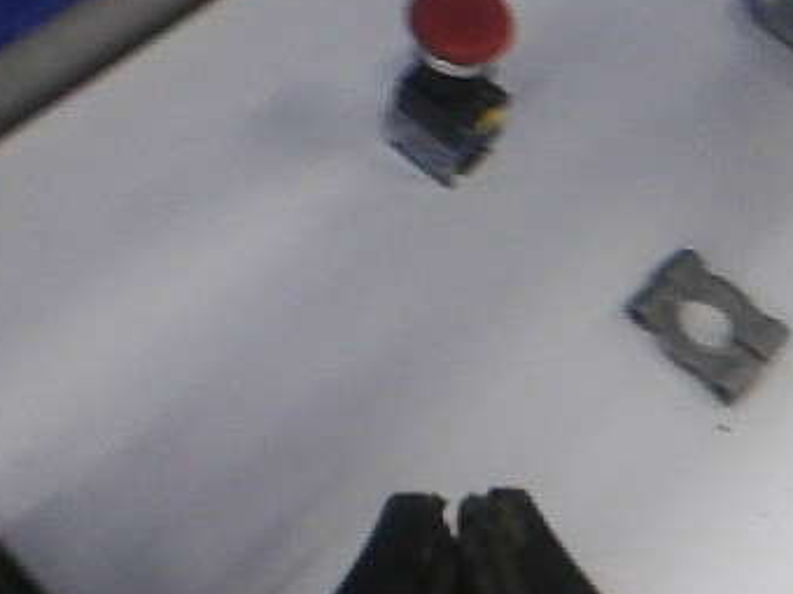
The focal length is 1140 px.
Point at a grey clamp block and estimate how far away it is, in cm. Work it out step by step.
Location: (726, 366)
Endpoints: (651, 279), (761, 369)
Apparent size = √((761 − 651)² + (369 − 279)²) = 142 px
True size ≈ 5.3 cm
Distance from the camera = focal length × true size / apparent size = 1140 × 5.3 / 142 = 42.5 cm
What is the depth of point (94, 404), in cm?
40.0
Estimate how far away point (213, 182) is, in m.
0.450
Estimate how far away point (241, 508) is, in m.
0.388
